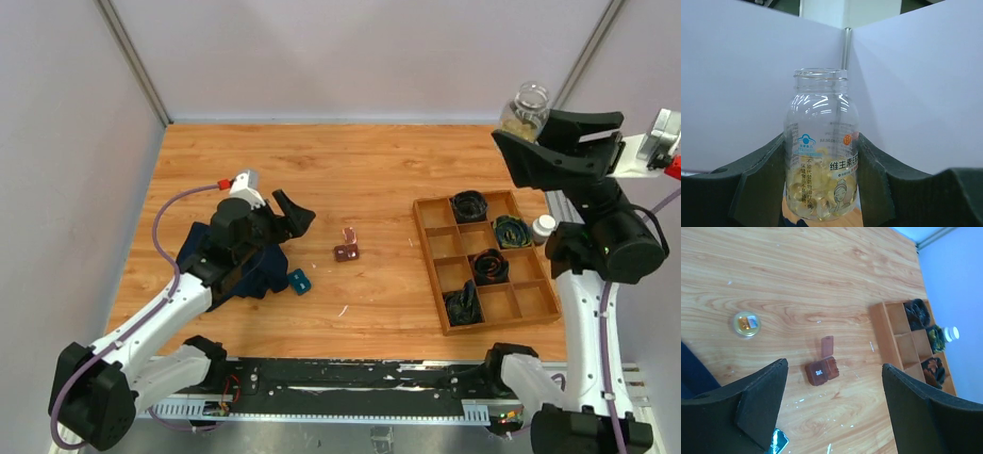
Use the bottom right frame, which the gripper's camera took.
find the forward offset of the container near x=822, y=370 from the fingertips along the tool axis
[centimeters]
8.8 cm
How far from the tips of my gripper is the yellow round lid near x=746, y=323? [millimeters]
183 mm
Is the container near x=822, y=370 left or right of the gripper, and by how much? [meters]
0.023 m to the left
